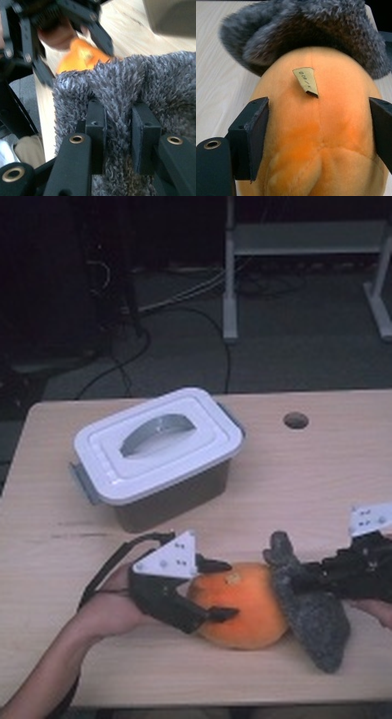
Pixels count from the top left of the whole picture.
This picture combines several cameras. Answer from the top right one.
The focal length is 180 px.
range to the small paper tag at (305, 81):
8 centimetres
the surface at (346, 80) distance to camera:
9 centimetres
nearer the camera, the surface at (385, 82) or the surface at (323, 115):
The surface at (323, 115)
